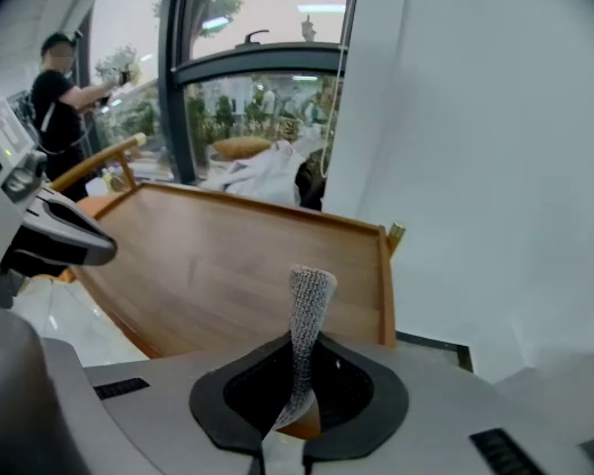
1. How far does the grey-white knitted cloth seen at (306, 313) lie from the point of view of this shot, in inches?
About 3.5in.
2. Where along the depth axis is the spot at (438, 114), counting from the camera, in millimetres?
About 249mm.
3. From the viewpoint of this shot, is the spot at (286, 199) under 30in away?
Yep.
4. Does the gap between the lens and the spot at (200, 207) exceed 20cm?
Yep.
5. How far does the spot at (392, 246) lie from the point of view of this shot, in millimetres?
About 249mm.
